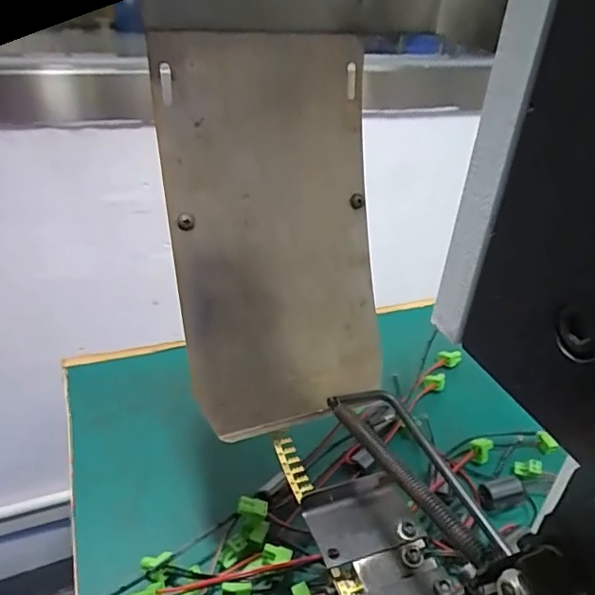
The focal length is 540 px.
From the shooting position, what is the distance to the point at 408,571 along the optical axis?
23.5 centimetres

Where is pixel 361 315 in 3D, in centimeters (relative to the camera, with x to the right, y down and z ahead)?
(4.0, 1.1, 33.6)

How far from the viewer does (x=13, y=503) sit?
2.951 ft

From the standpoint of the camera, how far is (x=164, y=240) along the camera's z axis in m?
0.77

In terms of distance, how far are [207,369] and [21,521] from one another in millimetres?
810

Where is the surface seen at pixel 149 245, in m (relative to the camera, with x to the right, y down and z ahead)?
(-0.212, -0.074, 0.772)

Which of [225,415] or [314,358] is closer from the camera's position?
[225,415]

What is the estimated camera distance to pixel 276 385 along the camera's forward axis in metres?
0.31

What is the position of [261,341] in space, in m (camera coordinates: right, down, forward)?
(-0.022, 0.026, 0.320)

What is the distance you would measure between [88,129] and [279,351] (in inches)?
19.52

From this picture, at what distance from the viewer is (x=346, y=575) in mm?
240

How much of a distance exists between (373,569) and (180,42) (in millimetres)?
289

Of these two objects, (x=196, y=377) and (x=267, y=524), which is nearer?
(x=196, y=377)

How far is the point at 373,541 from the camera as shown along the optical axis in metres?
0.25

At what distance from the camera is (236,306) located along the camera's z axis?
316 millimetres

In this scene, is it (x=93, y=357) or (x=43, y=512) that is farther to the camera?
(x=43, y=512)

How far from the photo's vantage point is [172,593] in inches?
12.56

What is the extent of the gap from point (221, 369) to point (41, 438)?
0.75 metres

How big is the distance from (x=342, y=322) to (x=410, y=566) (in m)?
0.14

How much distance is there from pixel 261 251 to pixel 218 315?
4.5 cm

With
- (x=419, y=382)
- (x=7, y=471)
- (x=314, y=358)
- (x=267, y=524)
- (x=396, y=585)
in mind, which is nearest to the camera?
(x=396, y=585)

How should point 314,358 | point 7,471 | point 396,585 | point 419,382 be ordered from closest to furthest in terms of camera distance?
point 396,585 → point 314,358 → point 419,382 → point 7,471

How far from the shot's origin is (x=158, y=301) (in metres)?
0.84
